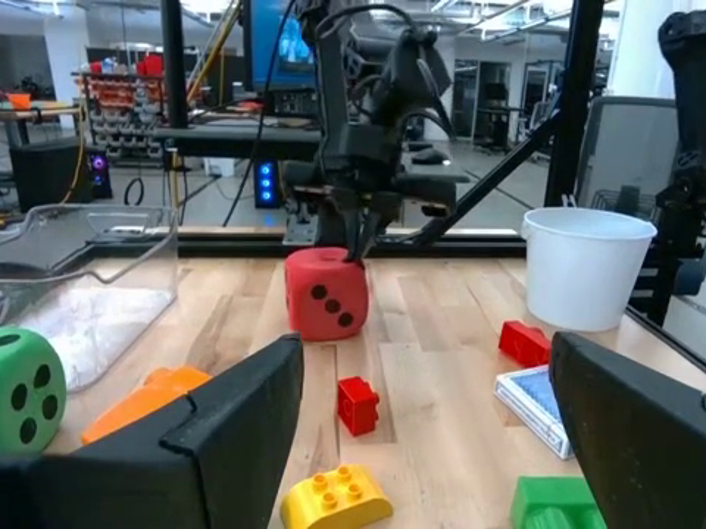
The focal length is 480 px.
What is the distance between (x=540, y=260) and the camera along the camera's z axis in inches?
21.38

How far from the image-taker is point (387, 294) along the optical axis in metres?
0.632

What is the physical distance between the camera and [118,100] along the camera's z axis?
481.1 cm

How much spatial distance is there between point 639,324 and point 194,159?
113.5 cm

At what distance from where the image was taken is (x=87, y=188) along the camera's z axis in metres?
4.600

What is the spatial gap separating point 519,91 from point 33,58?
4655 millimetres

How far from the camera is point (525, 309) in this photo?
59.0 centimetres

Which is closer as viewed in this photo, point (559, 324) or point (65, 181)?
point (559, 324)

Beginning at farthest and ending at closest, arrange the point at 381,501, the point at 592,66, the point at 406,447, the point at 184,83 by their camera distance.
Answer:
the point at 184,83 > the point at 592,66 > the point at 406,447 > the point at 381,501

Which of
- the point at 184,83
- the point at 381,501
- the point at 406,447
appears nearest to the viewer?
the point at 381,501

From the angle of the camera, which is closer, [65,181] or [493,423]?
[493,423]

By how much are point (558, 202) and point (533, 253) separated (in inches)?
10.55

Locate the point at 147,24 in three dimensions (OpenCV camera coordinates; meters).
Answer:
(-1.996, -2.352, 4.814)

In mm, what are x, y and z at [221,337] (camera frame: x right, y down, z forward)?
(-138, 77, 516)

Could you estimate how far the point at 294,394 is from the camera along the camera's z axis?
9.8 centimetres

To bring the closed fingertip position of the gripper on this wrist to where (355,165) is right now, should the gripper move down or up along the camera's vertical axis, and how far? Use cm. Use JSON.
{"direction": "up", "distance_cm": 12.0}

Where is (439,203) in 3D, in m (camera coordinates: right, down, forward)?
(0.092, -0.064, 0.500)

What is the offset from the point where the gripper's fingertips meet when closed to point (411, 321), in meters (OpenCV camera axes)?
(0.051, 0.047, 0.451)

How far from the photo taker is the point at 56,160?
4.312m

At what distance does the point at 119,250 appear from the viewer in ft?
2.429

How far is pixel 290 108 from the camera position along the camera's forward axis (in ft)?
4.675

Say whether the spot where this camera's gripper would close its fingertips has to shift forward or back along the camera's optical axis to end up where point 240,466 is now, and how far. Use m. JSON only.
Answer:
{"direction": "back", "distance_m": 0.035}

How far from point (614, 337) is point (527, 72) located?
458.5cm

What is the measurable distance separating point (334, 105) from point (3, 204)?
4797 mm

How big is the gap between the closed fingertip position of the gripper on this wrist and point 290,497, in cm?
22.4

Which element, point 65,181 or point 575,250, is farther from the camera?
point 65,181

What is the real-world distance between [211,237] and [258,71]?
468mm
